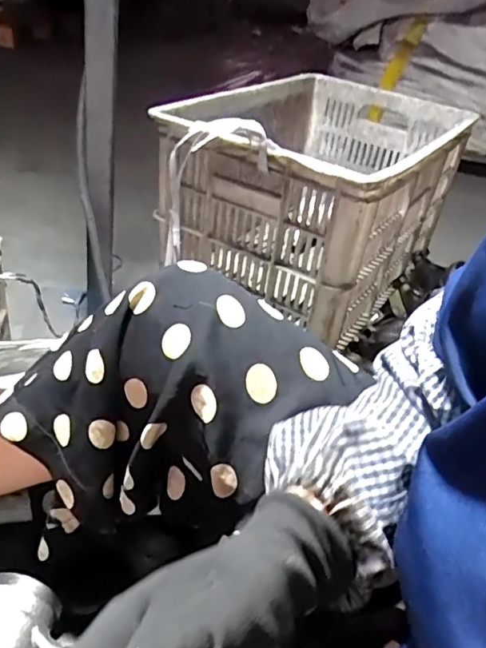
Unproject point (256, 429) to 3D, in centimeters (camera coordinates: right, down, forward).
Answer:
(0.9, 7.4, 38.3)

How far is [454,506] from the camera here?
0.239 m

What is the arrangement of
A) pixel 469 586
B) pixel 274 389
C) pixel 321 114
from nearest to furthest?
pixel 469 586, pixel 274 389, pixel 321 114

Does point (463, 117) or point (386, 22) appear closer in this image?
point (463, 117)

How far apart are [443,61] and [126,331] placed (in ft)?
7.773

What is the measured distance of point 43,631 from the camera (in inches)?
19.45

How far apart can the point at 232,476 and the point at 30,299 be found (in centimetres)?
101.4

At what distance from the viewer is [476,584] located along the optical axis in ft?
0.699

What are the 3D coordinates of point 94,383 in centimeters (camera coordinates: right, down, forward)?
(-11.8, 4.7, 43.3)

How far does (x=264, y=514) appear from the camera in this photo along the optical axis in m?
0.291

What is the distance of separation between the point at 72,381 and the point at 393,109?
78.7 cm

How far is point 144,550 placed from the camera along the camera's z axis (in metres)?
0.634

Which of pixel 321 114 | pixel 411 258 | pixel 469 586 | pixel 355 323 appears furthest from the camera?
pixel 321 114

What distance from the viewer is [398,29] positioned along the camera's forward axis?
2.404 metres

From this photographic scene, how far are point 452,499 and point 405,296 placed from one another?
707mm

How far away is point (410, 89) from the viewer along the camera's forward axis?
2266 millimetres

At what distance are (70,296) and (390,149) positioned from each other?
79.2cm

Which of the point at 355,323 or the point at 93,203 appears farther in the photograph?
the point at 93,203

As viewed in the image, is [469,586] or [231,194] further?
[231,194]

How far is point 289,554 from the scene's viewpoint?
0.266 m

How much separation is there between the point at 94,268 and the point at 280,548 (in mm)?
930

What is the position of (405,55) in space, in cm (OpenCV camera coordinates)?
(69.2, -114.4, 231.1)

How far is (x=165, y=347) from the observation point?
0.400m
